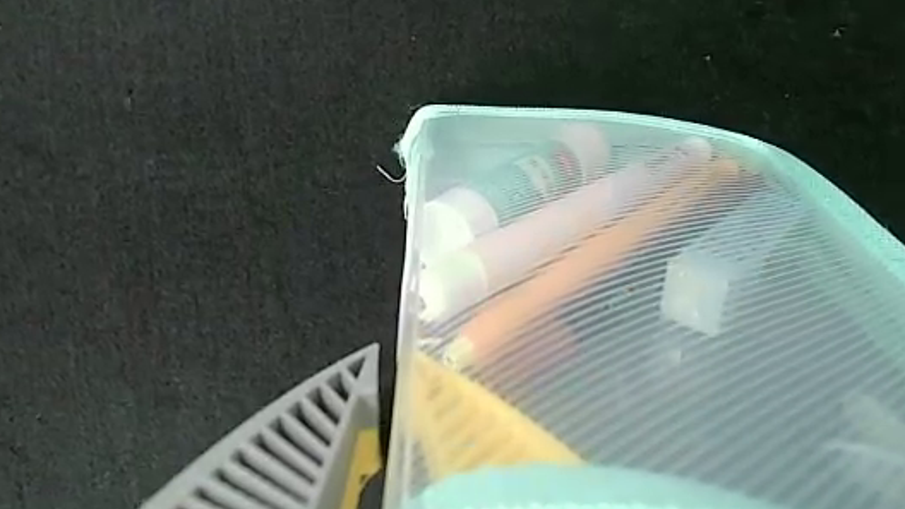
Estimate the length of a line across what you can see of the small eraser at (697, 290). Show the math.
Physical size: about 1.6 cm
Opposite edges: (664, 282), (725, 298)
Apparent size = sqrt((725 - 664)^2 + (298 - 282)^2) = 63 px
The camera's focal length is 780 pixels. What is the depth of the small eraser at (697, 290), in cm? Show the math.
Distance from the camera = focal length * physical size / apparent size = 780 * 1.6 / 63 = 19.8 cm
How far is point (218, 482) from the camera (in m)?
0.101
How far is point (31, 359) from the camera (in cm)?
26.0
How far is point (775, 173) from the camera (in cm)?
22.2
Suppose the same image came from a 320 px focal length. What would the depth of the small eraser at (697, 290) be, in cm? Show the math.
Distance from the camera = focal length * physical size / apparent size = 320 * 1.6 / 63 = 8.1 cm
